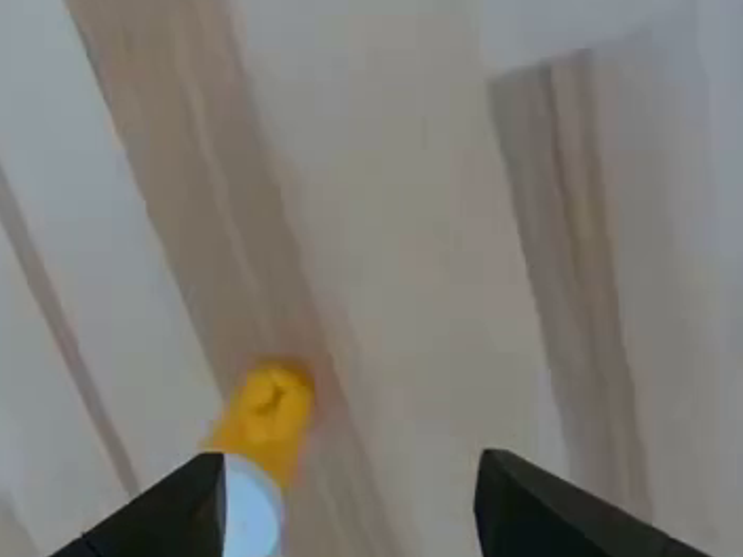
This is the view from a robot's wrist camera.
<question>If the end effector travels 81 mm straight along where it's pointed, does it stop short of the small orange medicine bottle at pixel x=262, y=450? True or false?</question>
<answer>false</answer>
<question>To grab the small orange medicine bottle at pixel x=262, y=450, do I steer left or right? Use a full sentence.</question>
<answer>The small orange medicine bottle at pixel x=262, y=450 is positioned to the gripper's left.</answer>
